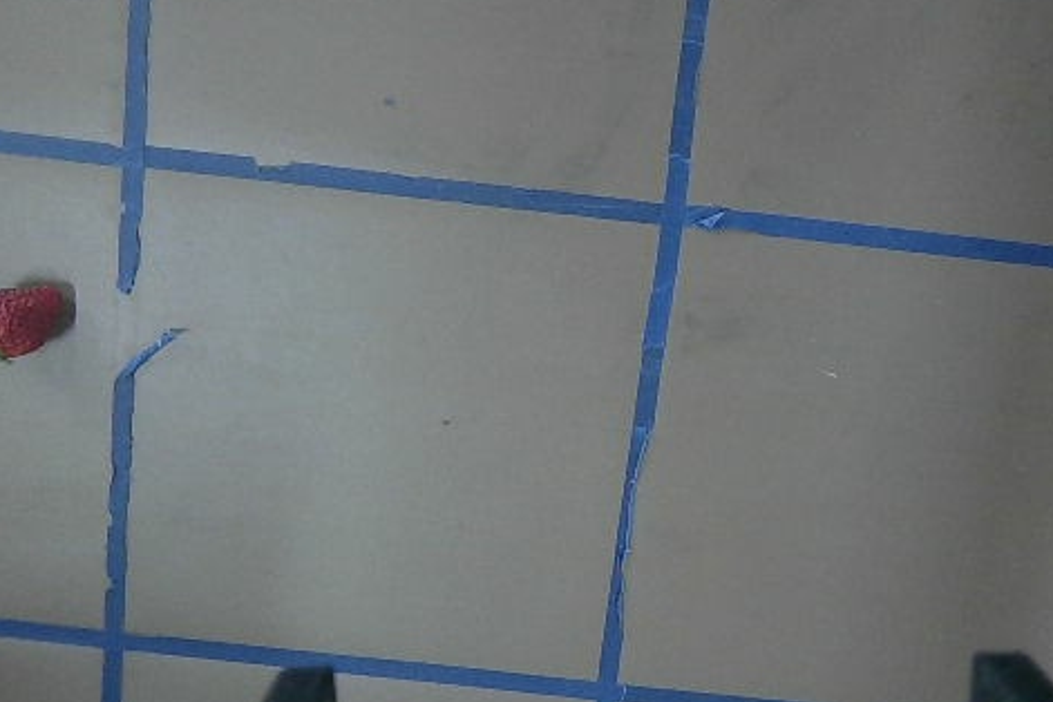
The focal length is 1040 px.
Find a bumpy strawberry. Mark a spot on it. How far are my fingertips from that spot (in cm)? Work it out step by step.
Where the fingertips would meet: pixel (647, 683), depth ~ 16.0 cm
Bumpy strawberry: pixel (16, 318), depth ~ 45.5 cm
Ahead = object depth - fingertip depth = 45.5 - 16.0 = 29.5 cm
Right of the fingertips ~ -25.5 cm
Down from the fingertips ~ -5.4 cm
Distance = sqrt(ahead**2 + right**2 + down**2) = sqrt(29.5**2 + (-25.5)**2 + (-5.4)**2) = 39.4 cm
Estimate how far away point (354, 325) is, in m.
0.480
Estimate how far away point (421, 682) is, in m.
0.513
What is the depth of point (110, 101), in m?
0.462
